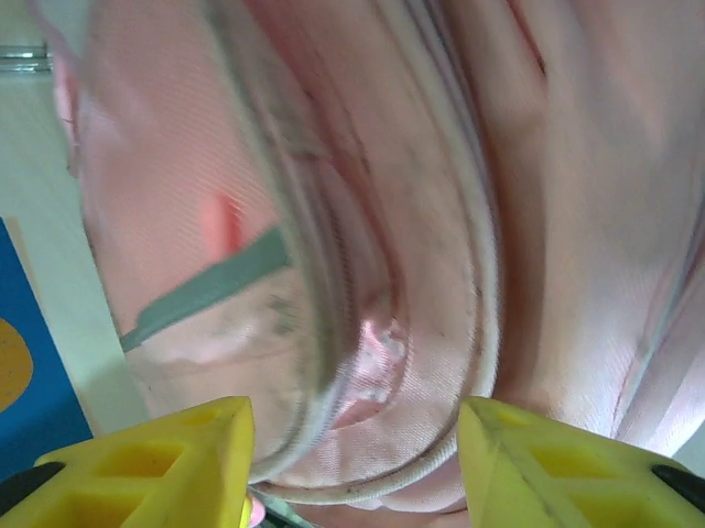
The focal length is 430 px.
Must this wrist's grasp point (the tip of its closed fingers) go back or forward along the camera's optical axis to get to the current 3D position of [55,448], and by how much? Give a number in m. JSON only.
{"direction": "forward", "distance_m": 0.521}

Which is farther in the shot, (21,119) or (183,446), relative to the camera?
(21,119)

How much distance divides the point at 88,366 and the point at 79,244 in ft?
0.63

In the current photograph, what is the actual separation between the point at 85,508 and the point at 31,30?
816 mm

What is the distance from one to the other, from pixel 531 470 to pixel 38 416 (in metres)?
0.75

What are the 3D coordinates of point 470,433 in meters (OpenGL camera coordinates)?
(0.024, -0.034, -0.084)

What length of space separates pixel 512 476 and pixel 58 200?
0.79 meters

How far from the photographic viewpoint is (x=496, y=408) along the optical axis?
0.08m

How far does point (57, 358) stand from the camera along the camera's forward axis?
63.7cm

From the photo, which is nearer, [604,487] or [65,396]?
[604,487]

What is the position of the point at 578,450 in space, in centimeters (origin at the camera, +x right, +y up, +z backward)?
(3.8, -3.1, -7.0)

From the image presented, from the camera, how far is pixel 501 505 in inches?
2.69

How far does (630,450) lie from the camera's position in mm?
68

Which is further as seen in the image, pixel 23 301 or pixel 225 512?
pixel 23 301

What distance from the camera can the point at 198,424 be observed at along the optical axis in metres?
0.08

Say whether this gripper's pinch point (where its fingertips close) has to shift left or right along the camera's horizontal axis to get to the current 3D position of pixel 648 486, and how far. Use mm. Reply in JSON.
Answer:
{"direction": "right", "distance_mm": 39}

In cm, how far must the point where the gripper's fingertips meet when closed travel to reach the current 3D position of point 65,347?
70.6

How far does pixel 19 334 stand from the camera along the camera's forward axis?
617mm

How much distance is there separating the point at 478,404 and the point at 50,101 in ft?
2.80

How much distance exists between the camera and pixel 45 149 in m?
0.68

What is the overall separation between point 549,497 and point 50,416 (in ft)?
2.46

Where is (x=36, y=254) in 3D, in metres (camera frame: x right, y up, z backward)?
(-0.473, 0.011, -0.648)

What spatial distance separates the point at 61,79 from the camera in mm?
192

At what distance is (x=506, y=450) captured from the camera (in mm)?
68

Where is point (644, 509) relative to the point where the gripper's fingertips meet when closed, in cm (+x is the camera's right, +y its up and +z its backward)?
(3.8, 0.1, 3.6)
